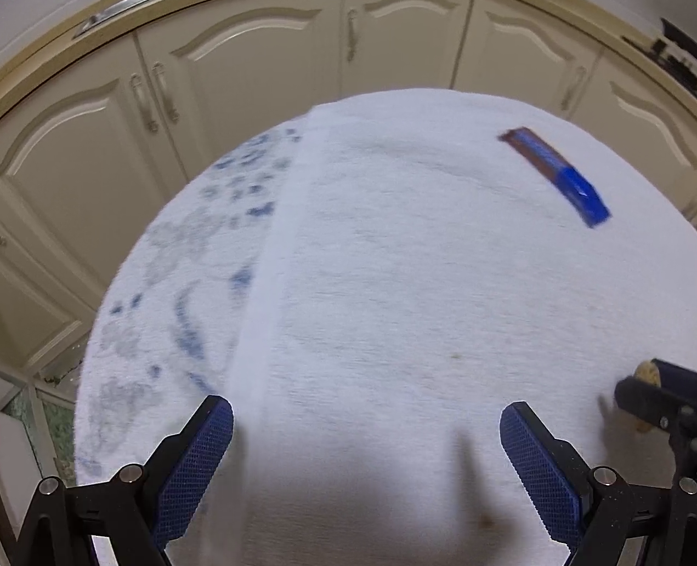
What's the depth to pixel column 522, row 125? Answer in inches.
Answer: 10.8 inches.
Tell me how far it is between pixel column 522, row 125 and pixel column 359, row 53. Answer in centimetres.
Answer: It comes to 60.9 centimetres.
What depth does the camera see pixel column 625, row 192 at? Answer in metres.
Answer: I'd say 0.242 metres.
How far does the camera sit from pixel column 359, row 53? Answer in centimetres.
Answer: Approximately 70.2 centimetres.
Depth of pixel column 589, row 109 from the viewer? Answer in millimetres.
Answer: Roughly 602 millimetres.
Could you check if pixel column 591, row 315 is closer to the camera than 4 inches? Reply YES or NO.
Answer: NO.
